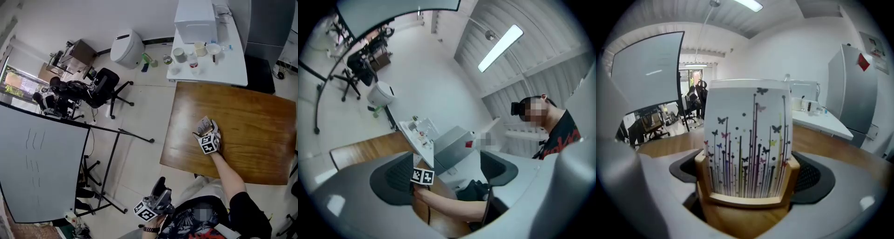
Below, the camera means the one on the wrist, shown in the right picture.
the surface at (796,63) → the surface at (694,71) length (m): 5.23
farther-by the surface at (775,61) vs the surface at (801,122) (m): 1.00
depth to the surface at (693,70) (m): 3.31
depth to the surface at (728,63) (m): 2.79
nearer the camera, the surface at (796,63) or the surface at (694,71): surface at (796,63)
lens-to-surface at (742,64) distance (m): 2.09
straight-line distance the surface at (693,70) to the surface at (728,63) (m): 2.56
